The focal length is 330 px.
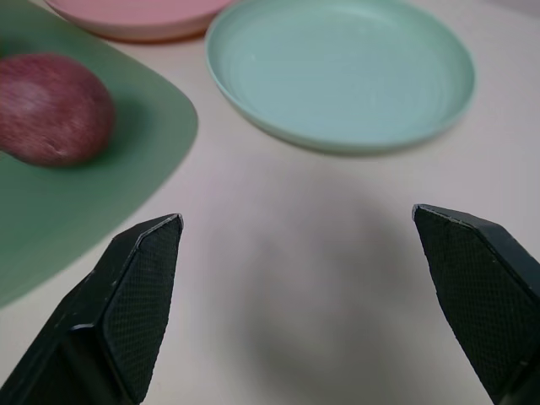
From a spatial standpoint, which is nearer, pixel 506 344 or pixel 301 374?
pixel 506 344

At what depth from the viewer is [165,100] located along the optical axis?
0.789 ft

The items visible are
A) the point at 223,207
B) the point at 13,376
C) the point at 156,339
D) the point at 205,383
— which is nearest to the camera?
the point at 13,376

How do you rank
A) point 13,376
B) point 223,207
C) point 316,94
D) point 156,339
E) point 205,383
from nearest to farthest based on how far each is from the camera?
1. point 13,376
2. point 156,339
3. point 205,383
4. point 223,207
5. point 316,94

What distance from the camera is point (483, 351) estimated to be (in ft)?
0.23

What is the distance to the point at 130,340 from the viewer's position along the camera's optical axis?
0.07m

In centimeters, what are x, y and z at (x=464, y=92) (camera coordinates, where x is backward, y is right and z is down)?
(-23.8, 14.4, -7.9)

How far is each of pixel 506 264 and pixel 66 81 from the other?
19.2 centimetres

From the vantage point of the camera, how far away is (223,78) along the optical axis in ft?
0.82

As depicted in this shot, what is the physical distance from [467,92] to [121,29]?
266 millimetres

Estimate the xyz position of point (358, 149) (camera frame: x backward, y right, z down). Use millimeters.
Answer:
(-211, 59, -33)

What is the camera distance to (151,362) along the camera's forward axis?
75 millimetres

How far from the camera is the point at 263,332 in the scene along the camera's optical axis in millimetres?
151

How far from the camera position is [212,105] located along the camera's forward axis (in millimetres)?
242

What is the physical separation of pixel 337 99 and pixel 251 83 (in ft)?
0.21

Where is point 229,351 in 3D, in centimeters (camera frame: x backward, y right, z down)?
(-14.5, -1.6, 6.5)

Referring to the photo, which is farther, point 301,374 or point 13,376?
point 301,374

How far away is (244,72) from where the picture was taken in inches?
10.14

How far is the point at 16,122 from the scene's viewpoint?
156mm

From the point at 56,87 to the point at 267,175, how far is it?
12.0 cm

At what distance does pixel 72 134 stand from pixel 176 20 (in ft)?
0.49

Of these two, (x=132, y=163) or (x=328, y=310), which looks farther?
(x=132, y=163)
